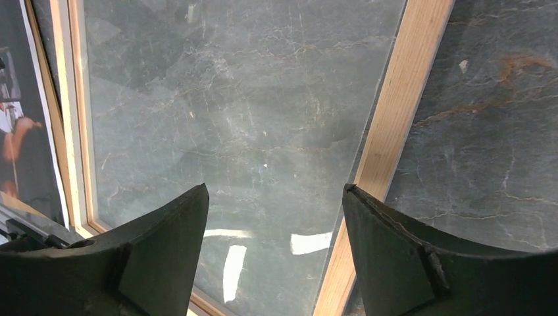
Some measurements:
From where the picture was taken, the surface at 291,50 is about 18 centimetres away.
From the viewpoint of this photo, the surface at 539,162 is 13 centimetres away.
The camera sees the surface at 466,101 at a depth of 14 centimetres.
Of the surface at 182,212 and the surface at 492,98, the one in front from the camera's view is the surface at 182,212.
